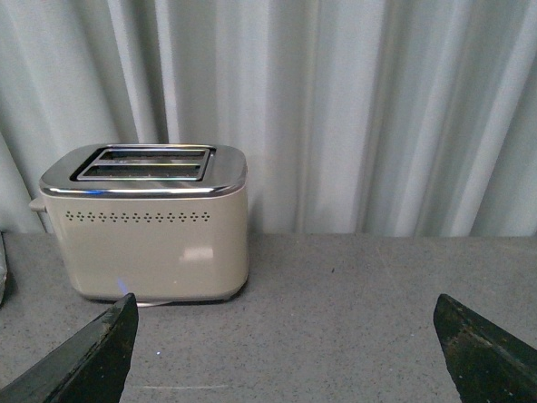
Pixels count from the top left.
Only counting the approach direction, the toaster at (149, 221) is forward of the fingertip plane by 29.0 cm.
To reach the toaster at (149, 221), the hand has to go left.
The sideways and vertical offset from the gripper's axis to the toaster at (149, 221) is 12.6 cm left and 14.2 cm down.
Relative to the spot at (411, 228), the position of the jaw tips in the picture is lower.
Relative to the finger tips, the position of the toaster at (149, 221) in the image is higher.
